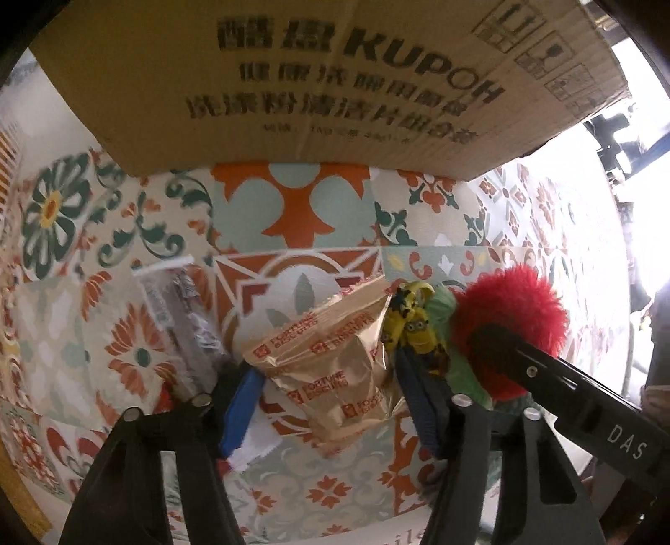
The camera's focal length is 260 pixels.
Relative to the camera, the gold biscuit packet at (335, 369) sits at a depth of 10.0 centimeters.
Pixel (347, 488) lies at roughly 12.7 centimeters from the camera.
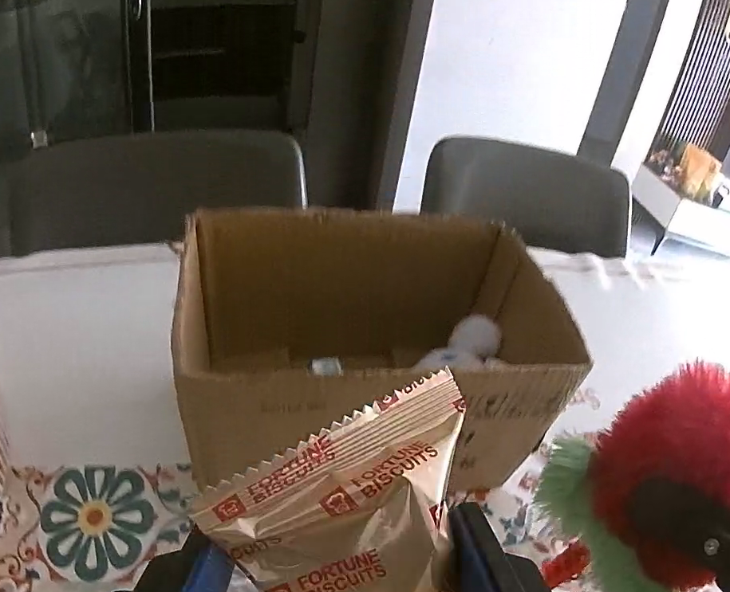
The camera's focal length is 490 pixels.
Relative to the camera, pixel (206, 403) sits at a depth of 22.5 centimeters.
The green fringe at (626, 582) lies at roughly 11.8 centimeters from the camera.
